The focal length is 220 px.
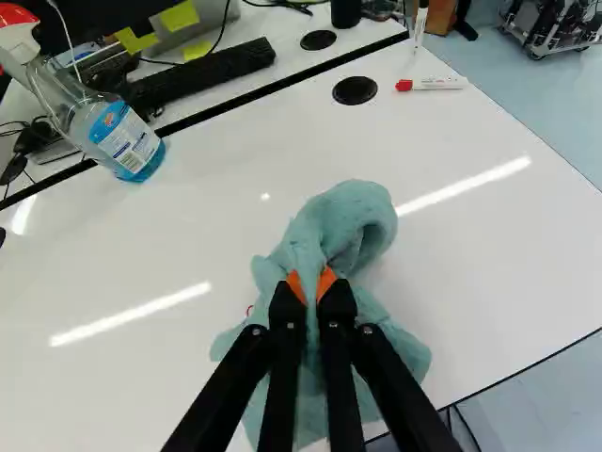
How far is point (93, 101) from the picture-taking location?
333 millimetres

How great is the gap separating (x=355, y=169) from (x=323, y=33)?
0.44 m

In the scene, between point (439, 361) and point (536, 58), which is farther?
point (536, 58)

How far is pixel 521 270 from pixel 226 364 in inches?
13.11

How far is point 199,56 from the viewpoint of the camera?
23.64 inches

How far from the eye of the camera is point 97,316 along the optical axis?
32.3 centimetres

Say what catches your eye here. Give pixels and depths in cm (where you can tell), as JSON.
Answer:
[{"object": "clear spray bottle", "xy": [124, 139]}, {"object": "green cloth towel", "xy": [350, 209], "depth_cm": 19.4}]

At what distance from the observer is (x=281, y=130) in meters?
0.44

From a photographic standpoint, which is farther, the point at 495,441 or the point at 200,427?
the point at 495,441

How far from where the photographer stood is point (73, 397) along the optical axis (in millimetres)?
274

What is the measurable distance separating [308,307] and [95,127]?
0.44m

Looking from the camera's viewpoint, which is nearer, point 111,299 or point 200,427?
point 200,427

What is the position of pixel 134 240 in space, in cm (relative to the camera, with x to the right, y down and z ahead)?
(-29.7, 1.0, 37.7)

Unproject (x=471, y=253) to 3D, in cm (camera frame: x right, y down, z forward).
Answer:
(20.5, 2.4, 28.2)

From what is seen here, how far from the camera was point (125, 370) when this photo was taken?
0.927ft

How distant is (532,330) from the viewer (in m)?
0.23

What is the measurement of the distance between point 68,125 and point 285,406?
0.49 meters

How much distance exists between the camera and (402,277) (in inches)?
11.17
